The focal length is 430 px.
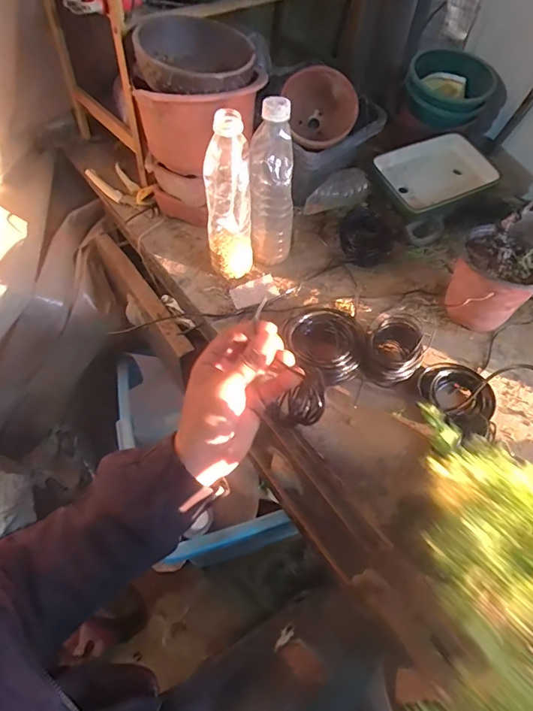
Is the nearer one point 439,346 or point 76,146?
point 439,346

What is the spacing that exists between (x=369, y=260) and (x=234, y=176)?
0.247 m

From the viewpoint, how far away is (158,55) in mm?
546

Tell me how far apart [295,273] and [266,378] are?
26.0cm

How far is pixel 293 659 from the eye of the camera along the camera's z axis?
0.510m

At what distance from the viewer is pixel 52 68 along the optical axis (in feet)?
2.180

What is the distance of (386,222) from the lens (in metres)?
0.689

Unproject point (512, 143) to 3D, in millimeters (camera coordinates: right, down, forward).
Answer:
(424, -365, 742)

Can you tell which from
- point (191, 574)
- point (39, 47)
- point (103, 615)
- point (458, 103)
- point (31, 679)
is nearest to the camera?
point (31, 679)

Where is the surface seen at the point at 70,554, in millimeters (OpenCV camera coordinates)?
(-158, 160, 347)

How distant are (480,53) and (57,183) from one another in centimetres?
75.4

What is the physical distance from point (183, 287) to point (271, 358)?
10.87 inches

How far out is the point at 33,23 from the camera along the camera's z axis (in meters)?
0.612

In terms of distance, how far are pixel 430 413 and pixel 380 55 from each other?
0.914 metres

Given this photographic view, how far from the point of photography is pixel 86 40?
0.652m

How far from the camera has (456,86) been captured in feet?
2.425

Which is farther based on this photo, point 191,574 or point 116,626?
point 191,574

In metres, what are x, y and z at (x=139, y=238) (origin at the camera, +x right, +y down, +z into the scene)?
(-0.189, -0.174, 0.639)

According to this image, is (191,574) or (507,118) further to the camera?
(191,574)

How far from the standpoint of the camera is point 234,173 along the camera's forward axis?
0.492 meters

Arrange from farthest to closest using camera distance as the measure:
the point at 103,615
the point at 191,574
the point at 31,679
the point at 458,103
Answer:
1. the point at 191,574
2. the point at 103,615
3. the point at 458,103
4. the point at 31,679

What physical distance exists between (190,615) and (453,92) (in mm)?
1108

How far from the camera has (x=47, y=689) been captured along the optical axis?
0.261 metres
